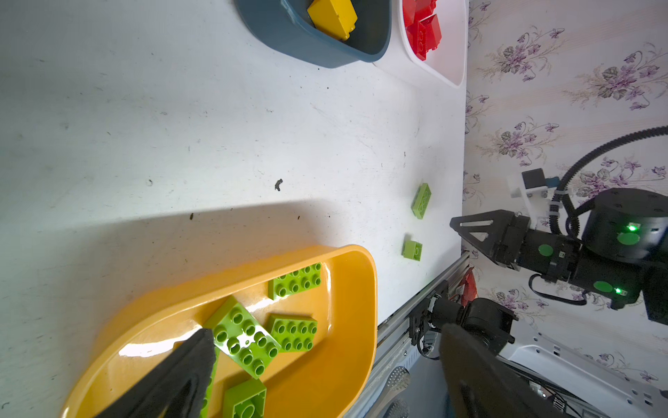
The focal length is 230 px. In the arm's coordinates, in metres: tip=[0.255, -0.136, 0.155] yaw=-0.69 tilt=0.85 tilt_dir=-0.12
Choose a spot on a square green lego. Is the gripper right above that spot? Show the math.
Square green lego: pixel (242, 338)
Spot straight below the gripper: (243, 283)
Error right in the picture ≈ 0.015 m
Error up in the picture ≈ -0.058 m
Picture right, in the arm's axes = (cos(yaw), sin(yaw)) = (cos(-0.69), sin(-0.69)) = (0.771, -0.637)
Picture up, in the arm's axes = (-sin(yaw), cos(yaw)) = (0.637, 0.771)
Move = error right × picture right + error up × picture up = 0.015 × (0.771, -0.637) + (-0.058) × (0.637, 0.771) = (-0.025, -0.054) m
Goal = tip + move = (0.255, -0.136) + (-0.025, -0.054) = (0.230, -0.190) m
Distance to move = √((-0.025)² + (-0.054)²) = 0.060 m
Lined up (within 0.02 m)? 0.060 ≥ 0.02, so no
